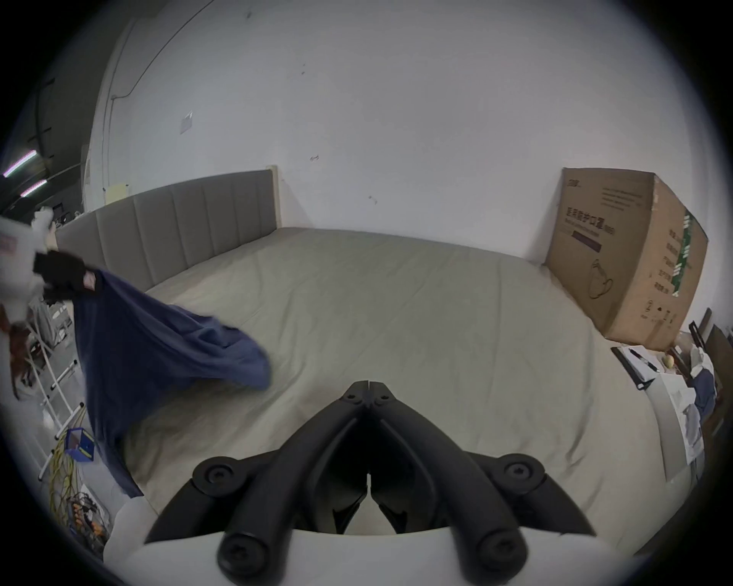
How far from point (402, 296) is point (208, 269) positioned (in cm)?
69.8

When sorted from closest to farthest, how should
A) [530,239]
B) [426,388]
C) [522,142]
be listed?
[426,388], [522,142], [530,239]

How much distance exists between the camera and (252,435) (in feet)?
0.704

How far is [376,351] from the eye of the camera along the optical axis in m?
0.364

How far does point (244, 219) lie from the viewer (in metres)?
0.943

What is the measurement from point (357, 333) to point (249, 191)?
97.4cm

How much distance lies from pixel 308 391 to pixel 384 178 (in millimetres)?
977

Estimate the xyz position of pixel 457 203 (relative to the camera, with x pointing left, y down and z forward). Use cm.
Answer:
(-42.5, -41.5, 89.6)

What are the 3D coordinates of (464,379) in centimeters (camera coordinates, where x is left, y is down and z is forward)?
(-15.6, 13.7, 30.8)

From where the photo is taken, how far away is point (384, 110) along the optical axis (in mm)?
783

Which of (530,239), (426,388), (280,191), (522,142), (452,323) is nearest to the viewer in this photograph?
(426,388)

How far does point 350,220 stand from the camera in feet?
3.617

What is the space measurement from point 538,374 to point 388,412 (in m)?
0.388

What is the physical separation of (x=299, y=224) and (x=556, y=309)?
1.288 m

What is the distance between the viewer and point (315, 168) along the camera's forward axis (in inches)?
40.24

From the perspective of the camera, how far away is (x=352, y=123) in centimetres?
85.4

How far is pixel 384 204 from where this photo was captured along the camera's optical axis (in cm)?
101.0

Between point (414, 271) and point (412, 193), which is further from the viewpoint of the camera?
point (412, 193)

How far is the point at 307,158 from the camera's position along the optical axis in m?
1.009

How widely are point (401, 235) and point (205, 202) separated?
928 mm

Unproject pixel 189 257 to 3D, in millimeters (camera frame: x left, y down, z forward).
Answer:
(723, -148, 689)

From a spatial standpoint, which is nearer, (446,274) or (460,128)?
(446,274)

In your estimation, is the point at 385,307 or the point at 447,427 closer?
the point at 447,427
